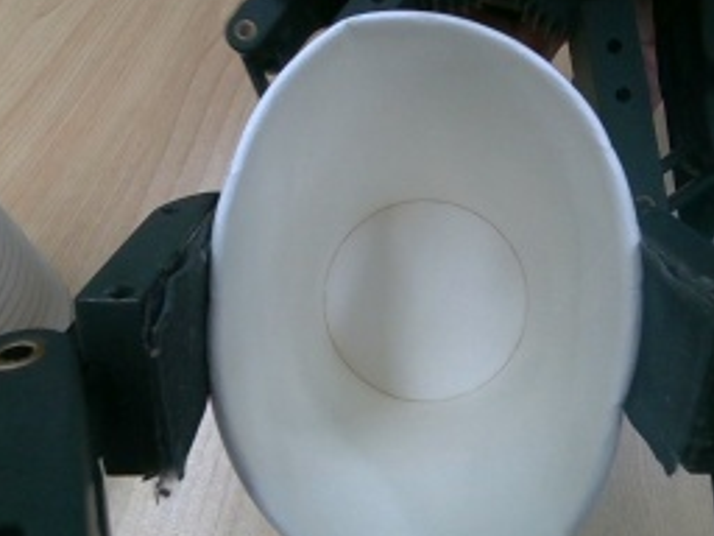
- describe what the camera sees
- A dark gripper is squeezing an empty white paper cup into an oval, seen from above over a light wood-grain surface, with part of a ribbed pale object at the left edge.
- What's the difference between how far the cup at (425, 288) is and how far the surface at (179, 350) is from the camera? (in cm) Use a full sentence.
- Relative to the surface at (179, 350), the cup at (425, 288) is further back by 3.6cm.
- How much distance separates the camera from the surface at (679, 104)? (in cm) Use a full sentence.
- The surface at (679, 104) lies at roughly 12.5cm from the camera.
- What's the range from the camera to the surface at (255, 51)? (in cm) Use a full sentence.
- Relative to the camera, the surface at (255, 51) sits at a depth of 13.9cm.
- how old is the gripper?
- Can't tell its age from the photo.
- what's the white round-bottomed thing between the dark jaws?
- an empty paper cup
